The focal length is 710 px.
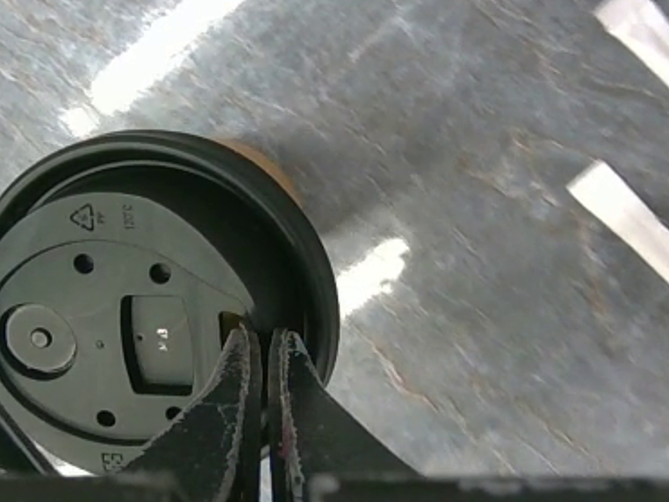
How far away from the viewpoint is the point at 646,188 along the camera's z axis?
244mm

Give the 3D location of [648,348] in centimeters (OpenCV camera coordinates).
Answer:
(11.1, 3.5, 25.9)

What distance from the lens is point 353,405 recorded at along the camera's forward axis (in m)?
0.286

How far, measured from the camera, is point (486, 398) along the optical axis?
27.5cm

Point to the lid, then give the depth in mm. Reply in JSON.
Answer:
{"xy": [148, 301], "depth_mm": 151}

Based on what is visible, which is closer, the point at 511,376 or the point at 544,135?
the point at 544,135

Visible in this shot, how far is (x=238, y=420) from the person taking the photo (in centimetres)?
9.4

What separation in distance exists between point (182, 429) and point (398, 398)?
0.199 metres

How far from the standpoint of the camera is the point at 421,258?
0.264m

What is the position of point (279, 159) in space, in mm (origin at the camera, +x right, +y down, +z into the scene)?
(-21, -34, 263)

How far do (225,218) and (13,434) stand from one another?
24.5 cm

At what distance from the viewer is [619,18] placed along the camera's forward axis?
9.08 inches

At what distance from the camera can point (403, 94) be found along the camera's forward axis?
249mm

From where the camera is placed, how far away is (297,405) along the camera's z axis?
10.0 cm

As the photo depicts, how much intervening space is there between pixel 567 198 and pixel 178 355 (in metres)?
0.155

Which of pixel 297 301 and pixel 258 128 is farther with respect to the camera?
pixel 258 128

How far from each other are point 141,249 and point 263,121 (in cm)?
12.7
